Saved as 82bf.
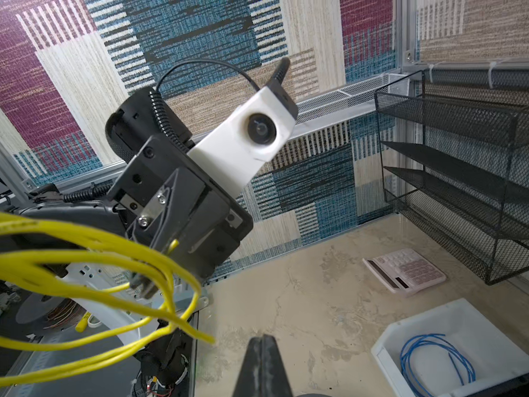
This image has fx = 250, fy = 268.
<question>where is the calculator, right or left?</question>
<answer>right</answer>
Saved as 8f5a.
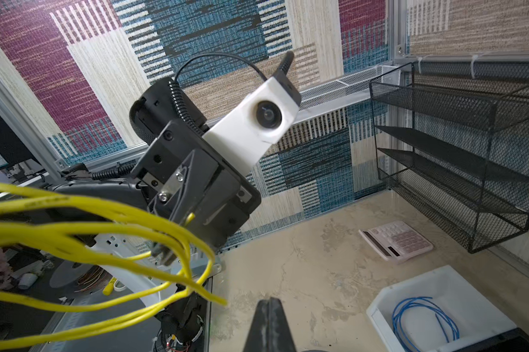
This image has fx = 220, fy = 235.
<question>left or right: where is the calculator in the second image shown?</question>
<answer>right</answer>
